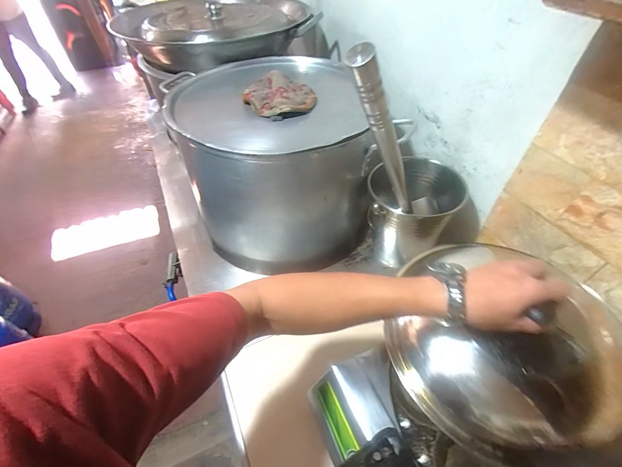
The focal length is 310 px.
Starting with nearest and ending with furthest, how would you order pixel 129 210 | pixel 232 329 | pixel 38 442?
pixel 38 442, pixel 232 329, pixel 129 210

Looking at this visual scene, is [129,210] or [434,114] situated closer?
[434,114]

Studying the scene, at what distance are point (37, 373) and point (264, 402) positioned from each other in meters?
0.424

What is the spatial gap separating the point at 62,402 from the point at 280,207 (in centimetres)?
50.8

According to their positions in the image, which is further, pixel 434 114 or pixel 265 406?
pixel 434 114

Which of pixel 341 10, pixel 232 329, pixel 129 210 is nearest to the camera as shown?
pixel 232 329

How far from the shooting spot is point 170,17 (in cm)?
104.7

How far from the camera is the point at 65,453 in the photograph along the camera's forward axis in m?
0.163

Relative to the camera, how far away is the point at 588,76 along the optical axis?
1.393 feet

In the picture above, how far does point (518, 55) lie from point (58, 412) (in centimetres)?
72.7

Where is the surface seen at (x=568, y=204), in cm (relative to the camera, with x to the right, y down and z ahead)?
(42.3, -4.7, 50.2)

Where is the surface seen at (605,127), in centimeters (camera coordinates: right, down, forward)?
(41.1, -14.8, 42.6)

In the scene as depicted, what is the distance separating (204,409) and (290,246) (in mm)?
980

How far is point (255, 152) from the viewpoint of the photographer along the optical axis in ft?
1.673

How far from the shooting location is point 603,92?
41.2 centimetres

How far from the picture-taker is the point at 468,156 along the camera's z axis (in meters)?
0.687

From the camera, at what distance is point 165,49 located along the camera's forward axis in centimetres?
82.6

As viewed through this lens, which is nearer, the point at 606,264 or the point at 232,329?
the point at 232,329

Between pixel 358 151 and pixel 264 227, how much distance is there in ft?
0.858

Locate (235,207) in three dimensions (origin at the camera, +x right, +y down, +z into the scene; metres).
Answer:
(-0.159, -0.056, 0.644)

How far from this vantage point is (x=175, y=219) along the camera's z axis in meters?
0.884

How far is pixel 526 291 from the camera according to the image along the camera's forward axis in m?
0.328

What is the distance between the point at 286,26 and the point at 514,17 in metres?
0.588
